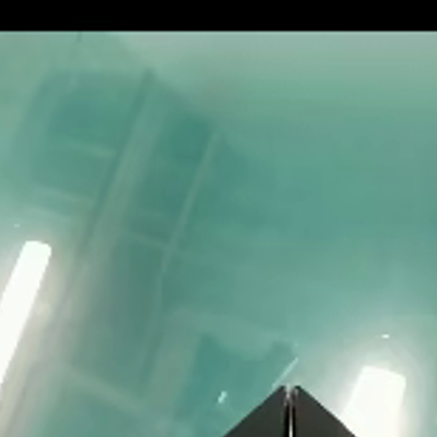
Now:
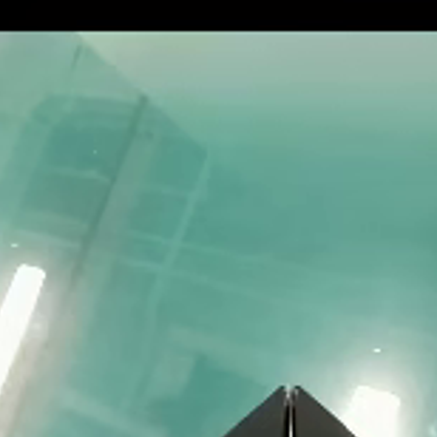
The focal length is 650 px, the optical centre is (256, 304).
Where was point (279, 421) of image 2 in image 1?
on the gripper
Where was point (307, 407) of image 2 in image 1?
on the gripper
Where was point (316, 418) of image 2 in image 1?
on the gripper
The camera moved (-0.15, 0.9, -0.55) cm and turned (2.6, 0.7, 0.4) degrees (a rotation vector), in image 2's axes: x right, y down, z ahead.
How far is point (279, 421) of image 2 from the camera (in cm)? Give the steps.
In image 1: it moves with the camera, so can't triangulate
Depth by eye ~ 14.3 cm
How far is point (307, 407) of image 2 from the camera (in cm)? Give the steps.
In image 1: it moves with the camera, so can't triangulate
Depth by eye ~ 15.4 cm
